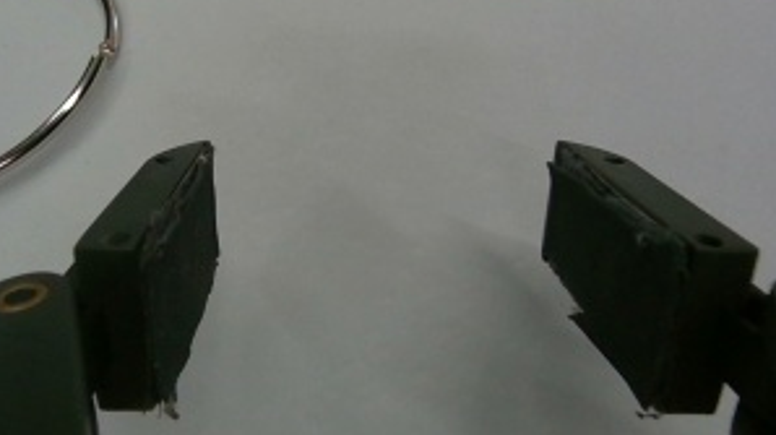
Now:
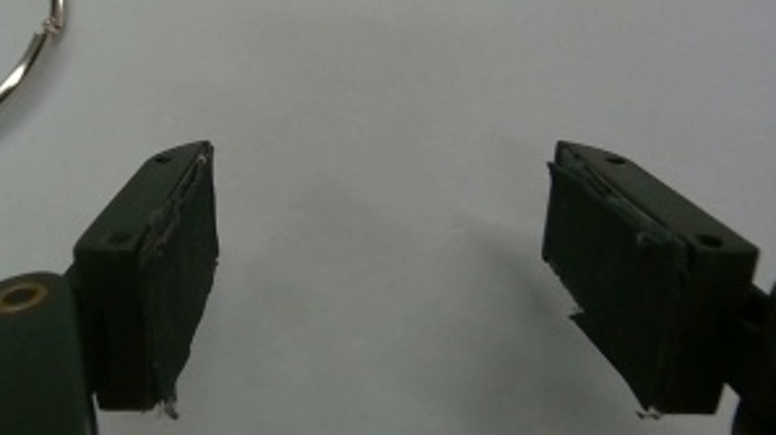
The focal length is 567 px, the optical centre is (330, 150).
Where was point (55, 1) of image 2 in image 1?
[110, 23]
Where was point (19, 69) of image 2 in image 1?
[76, 92]
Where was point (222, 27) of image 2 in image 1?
[277, 52]
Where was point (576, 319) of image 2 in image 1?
on the gripper
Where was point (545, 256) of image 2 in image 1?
on the gripper
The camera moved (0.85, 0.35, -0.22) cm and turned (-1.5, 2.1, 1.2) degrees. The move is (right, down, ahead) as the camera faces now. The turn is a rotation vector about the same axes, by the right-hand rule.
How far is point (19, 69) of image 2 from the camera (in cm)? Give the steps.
In image 1: (76, 92)
Lens distortion: small
Without the rotation = (76, 92) rotated by (1.5, -2.1, -1.2) degrees = (48, 81)
Disparity in x = 48 - 19 = 29 px
Pixels from centre = 48 - 330 = -282 px
Depth = (focal length * move right - pixels from centre * move ahead) / disparity = (567 * 0.85 - (-282) * (-0.22)) / 29 = (481.95 - 62.04) / 29 = 419.91 / 29 = 14.5 cm
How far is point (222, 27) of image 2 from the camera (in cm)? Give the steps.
In image 1: (277, 52)
Lens distortion: small
Without the rotation = (277, 52) rotated by (1.5, -2.1, -1.2) degrees = (253, 38)
Disparity in x = 253 - 222 = 31 px
Pixels from centre = 253 - 330 = -77 px
Depth = (focal length * move right - pixels from centre * move ahead) / disparity = (567 * 0.85 - (-77) * (-0.22)) / 31 = (481.95 - 16.94) / 31 = 465.01 / 31 = 15.0 cm
